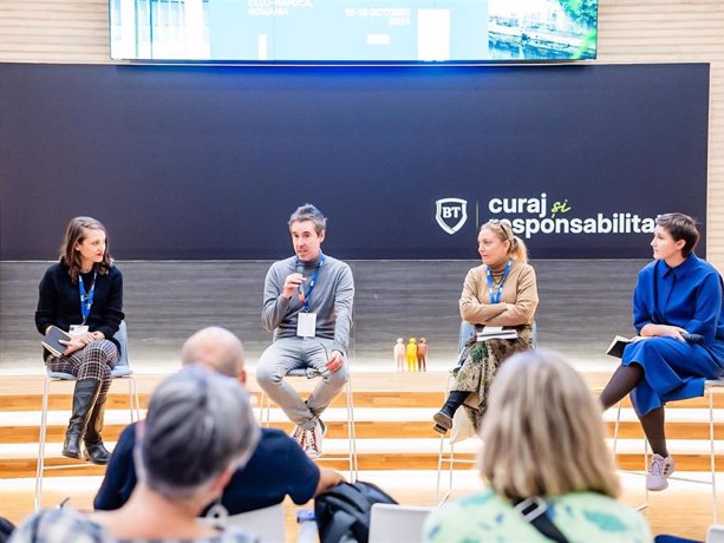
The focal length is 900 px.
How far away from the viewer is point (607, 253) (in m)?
7.17

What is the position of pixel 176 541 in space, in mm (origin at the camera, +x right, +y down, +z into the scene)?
(-293, 427, 1425)

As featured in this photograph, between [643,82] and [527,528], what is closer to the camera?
[527,528]

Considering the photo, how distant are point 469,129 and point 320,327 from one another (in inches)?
107

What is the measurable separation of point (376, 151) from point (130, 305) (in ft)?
7.44

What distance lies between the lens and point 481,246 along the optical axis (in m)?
4.95

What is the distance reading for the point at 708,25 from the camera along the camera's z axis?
282 inches

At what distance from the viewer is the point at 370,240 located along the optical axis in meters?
7.17

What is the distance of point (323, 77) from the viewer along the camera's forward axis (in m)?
7.12

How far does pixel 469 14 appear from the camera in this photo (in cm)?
692

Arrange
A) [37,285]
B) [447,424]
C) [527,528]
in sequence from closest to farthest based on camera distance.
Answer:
[527,528] < [447,424] < [37,285]

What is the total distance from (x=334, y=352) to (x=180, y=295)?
264 centimetres

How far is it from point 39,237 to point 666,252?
466 centimetres

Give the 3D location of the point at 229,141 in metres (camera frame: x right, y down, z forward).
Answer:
(-1.04, -1.03, 7.11)

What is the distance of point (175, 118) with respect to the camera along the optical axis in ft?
23.2

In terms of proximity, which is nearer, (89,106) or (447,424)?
(447,424)

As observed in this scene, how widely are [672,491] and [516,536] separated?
3978mm

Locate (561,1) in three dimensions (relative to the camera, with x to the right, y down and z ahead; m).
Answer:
(1.53, -2.07, 6.95)

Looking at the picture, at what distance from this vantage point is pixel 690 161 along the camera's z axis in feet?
23.4

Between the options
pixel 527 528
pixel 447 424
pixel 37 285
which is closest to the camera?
pixel 527 528

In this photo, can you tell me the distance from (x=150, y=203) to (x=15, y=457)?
7.94 feet

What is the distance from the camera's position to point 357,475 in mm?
5203

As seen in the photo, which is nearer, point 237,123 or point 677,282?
point 677,282
